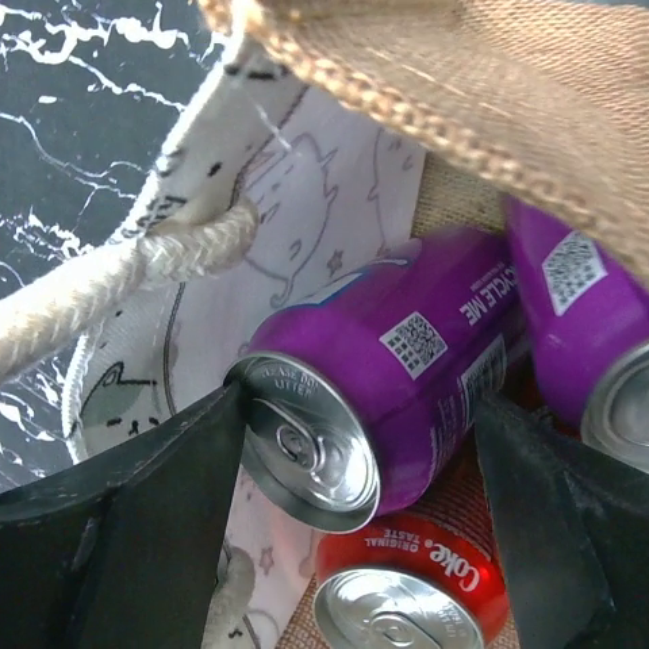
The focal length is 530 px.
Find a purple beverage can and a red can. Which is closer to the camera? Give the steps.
Purple beverage can: at (364, 377), depth: about 12.9 cm
Red can: at (415, 580), depth: about 15.2 cm
Depths: 12.9 < 15.2
Closer to the camera: purple beverage can
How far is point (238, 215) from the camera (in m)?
0.092
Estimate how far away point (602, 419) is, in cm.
11.2
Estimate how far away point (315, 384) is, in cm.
12.9
